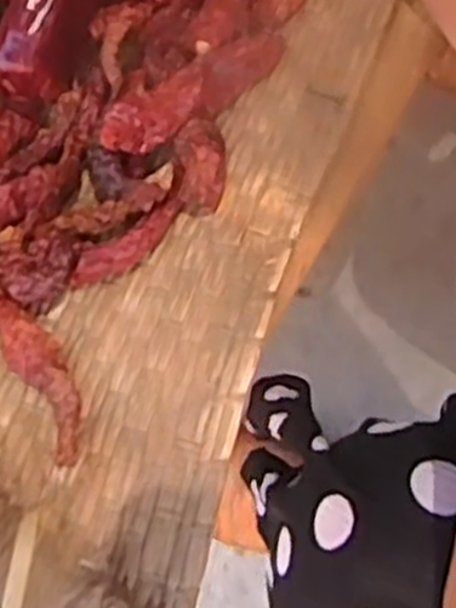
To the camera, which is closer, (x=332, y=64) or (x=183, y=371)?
(x=183, y=371)

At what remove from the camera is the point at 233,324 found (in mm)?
281

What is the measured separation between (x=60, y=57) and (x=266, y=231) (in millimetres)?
96

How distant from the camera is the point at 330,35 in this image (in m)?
0.318

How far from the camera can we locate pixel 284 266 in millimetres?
287

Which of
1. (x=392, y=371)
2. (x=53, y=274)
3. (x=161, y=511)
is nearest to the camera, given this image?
(x=161, y=511)

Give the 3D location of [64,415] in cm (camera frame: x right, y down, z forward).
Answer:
(-4.9, 3.3, 27.4)

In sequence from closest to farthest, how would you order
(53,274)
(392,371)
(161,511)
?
(161,511)
(53,274)
(392,371)

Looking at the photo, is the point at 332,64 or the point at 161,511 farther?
the point at 332,64

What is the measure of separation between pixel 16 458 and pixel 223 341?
0.233ft

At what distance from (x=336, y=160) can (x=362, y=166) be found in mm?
10

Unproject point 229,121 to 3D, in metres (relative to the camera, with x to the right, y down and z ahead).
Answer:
(0.001, -0.064, 0.314)

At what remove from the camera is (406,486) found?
1.080 ft

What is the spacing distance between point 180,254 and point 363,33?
0.103 m

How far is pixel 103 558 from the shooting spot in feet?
0.841

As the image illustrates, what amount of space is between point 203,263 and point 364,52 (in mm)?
95

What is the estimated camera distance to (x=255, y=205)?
11.65 inches

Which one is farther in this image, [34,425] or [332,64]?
[332,64]

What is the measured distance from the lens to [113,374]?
0.935ft

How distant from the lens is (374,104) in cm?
30.7

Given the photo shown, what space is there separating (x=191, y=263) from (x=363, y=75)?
0.293 ft

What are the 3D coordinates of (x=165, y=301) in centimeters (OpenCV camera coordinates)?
(-2.0, -0.1, 29.0)

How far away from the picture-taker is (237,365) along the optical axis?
27.6 cm
